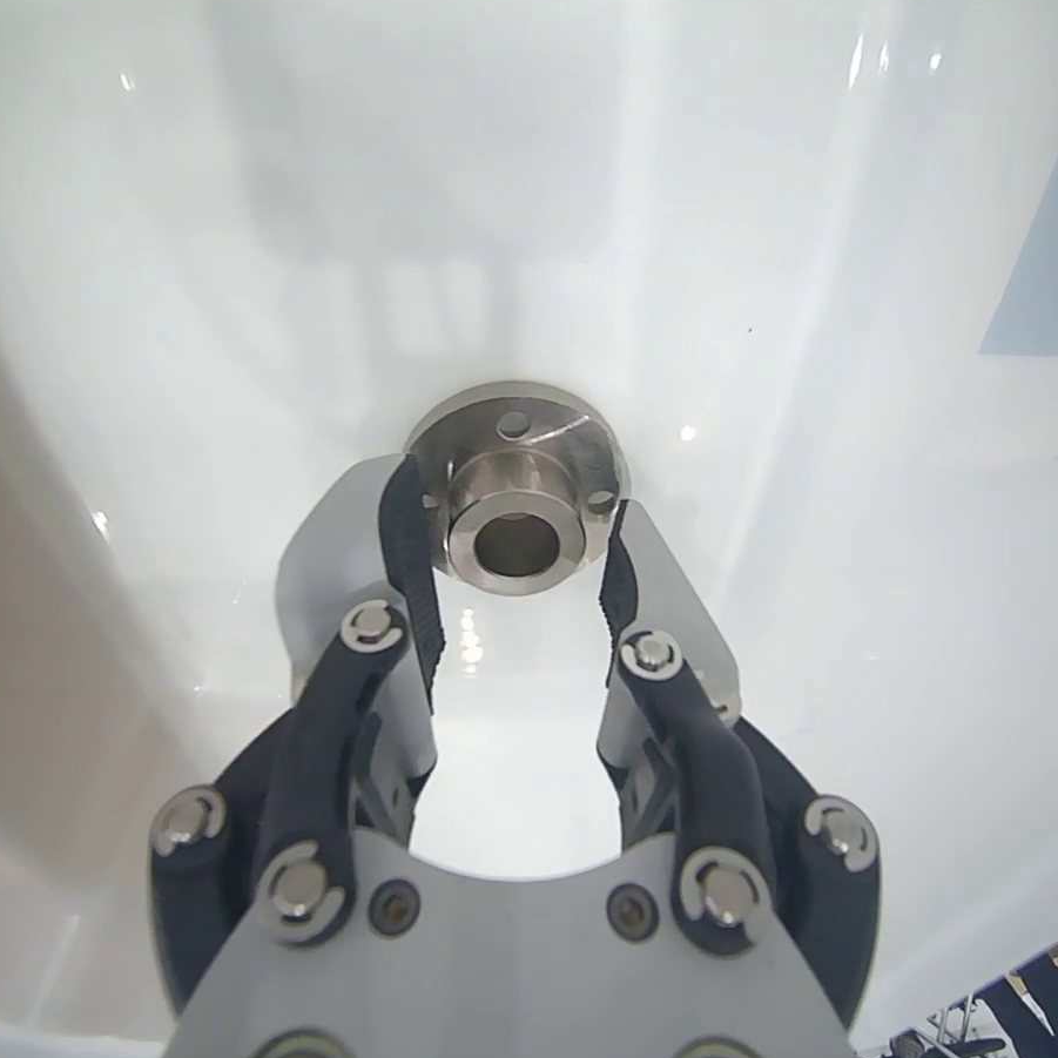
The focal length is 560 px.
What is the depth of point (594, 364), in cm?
12.0
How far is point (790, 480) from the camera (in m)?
0.144
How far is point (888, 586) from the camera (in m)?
0.176
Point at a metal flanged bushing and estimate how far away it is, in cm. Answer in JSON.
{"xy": [524, 469], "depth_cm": 12.3}
